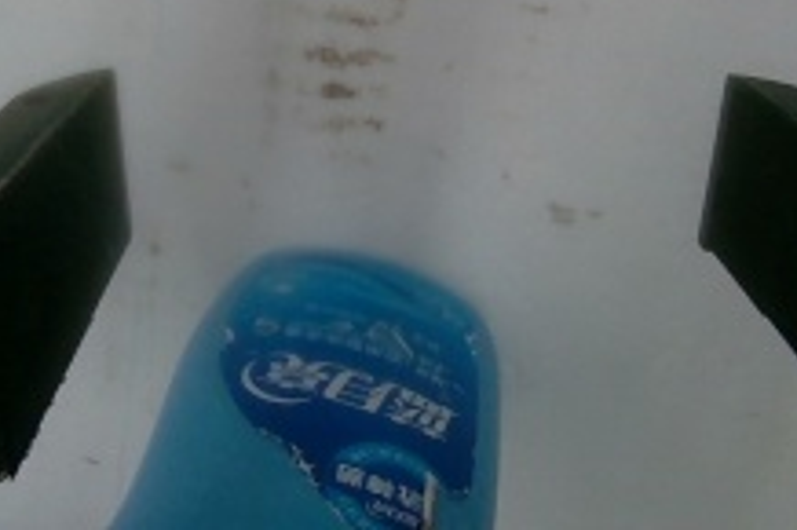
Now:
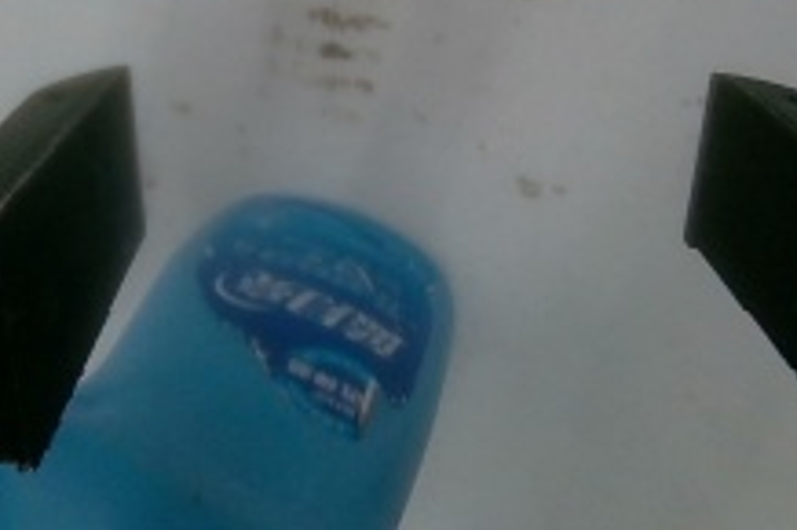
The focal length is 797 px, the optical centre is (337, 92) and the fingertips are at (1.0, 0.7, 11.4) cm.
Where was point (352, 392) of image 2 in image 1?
[411, 495]
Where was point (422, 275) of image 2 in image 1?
[459, 324]
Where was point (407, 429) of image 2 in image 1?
[474, 523]
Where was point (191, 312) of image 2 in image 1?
[222, 417]
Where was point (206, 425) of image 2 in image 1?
out of view
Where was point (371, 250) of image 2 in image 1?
[401, 305]
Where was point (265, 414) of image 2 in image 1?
out of view
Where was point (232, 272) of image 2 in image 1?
[258, 359]
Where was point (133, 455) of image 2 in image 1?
out of view
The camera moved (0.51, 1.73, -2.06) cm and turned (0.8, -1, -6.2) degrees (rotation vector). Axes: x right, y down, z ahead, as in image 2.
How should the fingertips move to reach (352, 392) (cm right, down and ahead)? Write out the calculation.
Match in image 1: (411, 495)
Lens distortion: small
Corrected for the turn = (411, 495) rotated by (-0.8, 1, 6.2) degrees = (381, 516)
Disparity in y = 516 - 392 = 124 px
Pixels from centre = 516 - 92 = 424 px
Depth = (focal length * move down - pixels from centre * move ahead) / disparity = (797 * 1.73 - 424 * (-2.06)) / 124 = (1378.81 - (-873.44)) / 124 = 2252.25 / 124 = 18.2 cm
Right of the camera = (x - centre x) * depth / focal length = (352 - 337) * 18.2 / 797 = 0.3 cm
Down from the camera = (y - centre y) * depth / focal length = (392 - 92) * 18.2 / 797 = 6.9 cm
From the fingertips = (right, down, depth) - fingertips = (0.3, 6.9, 18.2) - (1.0, 0.7, 11.4) = (-0.7, 6.2, 6.8) cm
Between the fingers? no
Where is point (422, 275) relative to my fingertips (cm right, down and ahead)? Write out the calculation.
Match in image 1: (459, 324)
Lens distortion: small
Corrected for the turn = (459, 324) rotated by (-0.8, 1, 6.2) degrees = (447, 349)
Disparity in y = 349 - 275 = 74 px
Pixels from centre = 349 - 92 = 257 px
Depth = (focal length * move down - pixels from centre * move ahead) / disparity = (797 * 1.73 - 257 * (-2.06)) / 74 = (1378.81 - (-529.42)) / 74 = 1908.23 / 74 = 25.8 cm
Right of the camera = (x - centre x) * depth / focal length = (422 - 337) * 25.8 / 797 = 2.8 cm
Down from the camera = (y - centre y) * depth / focal length = (275 - 92) * 25.8 / 797 = 5.9 cm
From the fingertips = (right, down, depth) - fingertips = (2.8, 5.9, 25.8) - (1.0, 0.7, 11.4) = (1.8, 5.2, 14.4) cm
Between the fingers? no
